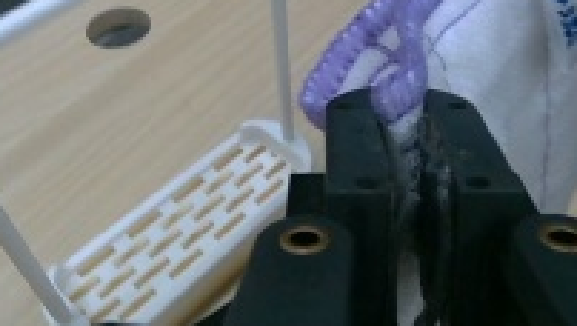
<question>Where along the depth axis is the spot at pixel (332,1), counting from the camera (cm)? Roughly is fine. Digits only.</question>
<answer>50</answer>
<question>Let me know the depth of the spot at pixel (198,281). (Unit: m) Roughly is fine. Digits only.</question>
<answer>0.33</answer>
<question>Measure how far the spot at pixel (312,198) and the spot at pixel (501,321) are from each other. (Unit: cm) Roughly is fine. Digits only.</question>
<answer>3</answer>
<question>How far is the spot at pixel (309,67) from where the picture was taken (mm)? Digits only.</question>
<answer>457</answer>
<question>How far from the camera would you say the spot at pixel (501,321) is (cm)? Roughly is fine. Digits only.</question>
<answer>7</answer>
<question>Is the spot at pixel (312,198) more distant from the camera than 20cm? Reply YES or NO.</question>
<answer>NO</answer>
